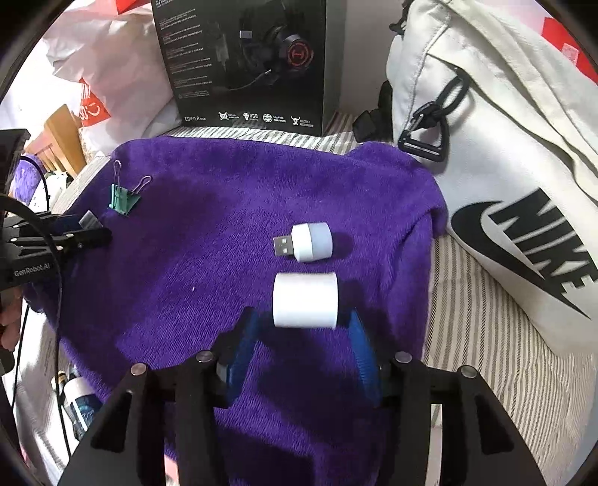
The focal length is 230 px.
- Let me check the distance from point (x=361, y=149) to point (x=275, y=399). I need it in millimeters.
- They're about 183 millimeters apart.
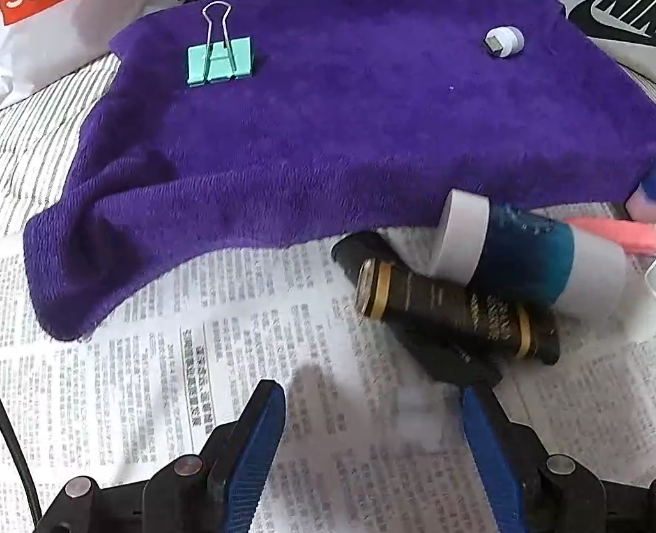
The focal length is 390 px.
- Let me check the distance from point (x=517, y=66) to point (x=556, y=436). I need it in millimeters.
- They're about 250 millimeters apart.
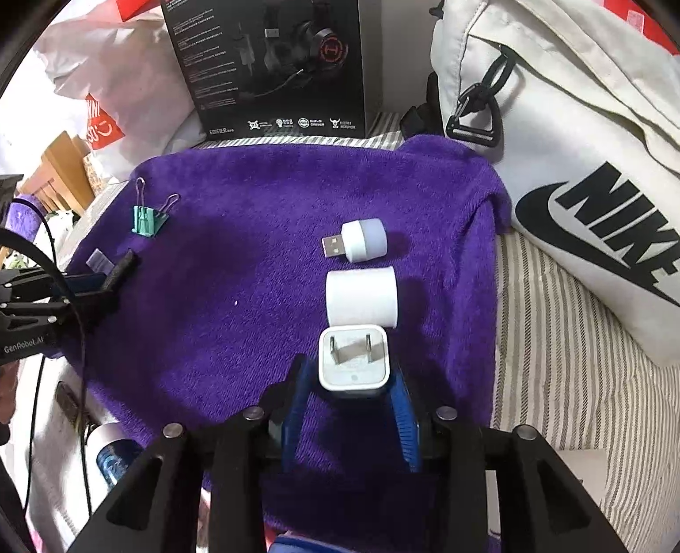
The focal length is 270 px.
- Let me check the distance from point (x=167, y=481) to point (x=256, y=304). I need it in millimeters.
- They're about 115 millimeters apart.
